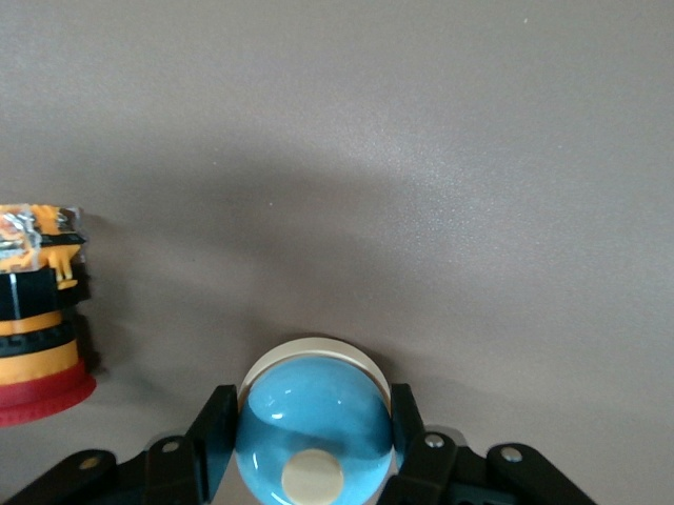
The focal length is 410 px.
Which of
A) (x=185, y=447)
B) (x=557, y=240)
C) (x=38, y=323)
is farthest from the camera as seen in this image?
(x=557, y=240)

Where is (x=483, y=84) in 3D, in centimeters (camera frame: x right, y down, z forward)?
(5.6, -6.5, 15.6)

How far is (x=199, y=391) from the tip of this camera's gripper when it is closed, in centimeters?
5.0

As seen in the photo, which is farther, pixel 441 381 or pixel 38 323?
pixel 441 381

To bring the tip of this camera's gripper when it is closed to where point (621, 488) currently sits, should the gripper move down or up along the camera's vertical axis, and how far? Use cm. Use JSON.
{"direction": "down", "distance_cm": 4.5}

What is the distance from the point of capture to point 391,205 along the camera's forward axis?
16.2 centimetres

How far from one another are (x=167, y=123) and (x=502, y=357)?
0.544 feet

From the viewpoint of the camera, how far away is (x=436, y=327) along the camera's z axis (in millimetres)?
170

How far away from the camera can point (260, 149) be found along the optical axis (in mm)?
159

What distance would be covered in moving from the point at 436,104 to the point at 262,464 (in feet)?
0.473

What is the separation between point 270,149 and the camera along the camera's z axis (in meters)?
0.159

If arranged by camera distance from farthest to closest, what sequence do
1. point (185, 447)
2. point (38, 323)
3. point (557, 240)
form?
point (557, 240) > point (38, 323) > point (185, 447)

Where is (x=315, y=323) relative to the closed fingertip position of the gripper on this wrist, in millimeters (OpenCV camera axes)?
(1, -31, 5)

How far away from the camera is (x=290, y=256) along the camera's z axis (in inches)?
6.50

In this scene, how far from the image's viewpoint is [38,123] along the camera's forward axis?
157 millimetres

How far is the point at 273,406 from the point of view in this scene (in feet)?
0.451

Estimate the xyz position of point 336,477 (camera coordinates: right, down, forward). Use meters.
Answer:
(-0.001, 0.071, 0.128)

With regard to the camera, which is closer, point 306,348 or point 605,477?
point 306,348

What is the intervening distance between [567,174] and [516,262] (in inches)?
1.57

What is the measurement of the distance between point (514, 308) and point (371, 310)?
60mm

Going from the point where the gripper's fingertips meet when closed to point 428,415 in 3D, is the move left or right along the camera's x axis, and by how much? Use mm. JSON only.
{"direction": "right", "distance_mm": 49}

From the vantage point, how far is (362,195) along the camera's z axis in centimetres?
16.2

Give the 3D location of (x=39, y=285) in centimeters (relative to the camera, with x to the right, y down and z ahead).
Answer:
(-10.6, 1.1, 14.3)

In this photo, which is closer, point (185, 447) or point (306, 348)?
point (185, 447)

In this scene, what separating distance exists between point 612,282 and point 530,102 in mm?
81

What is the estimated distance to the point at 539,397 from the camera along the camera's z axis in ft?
0.571

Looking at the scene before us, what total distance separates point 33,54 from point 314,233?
0.126 m
